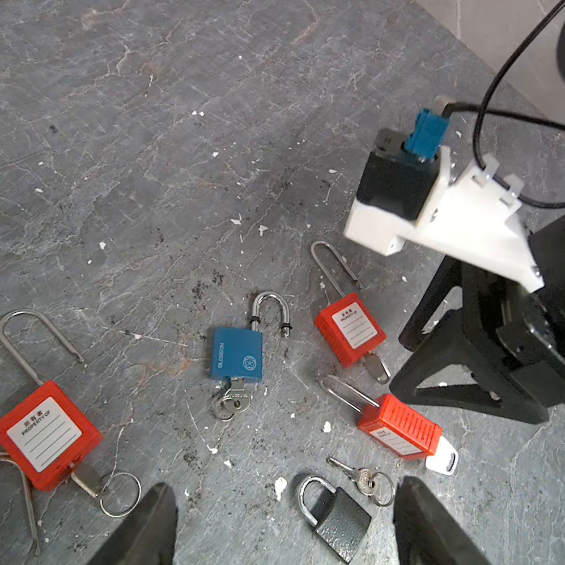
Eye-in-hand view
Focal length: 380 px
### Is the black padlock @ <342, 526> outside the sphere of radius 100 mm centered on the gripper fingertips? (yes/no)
yes

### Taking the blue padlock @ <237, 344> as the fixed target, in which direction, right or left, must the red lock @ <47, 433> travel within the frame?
right

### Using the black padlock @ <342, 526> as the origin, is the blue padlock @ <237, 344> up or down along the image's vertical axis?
up

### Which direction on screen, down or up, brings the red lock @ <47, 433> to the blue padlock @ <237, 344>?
up

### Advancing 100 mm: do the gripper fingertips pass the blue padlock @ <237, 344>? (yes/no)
no

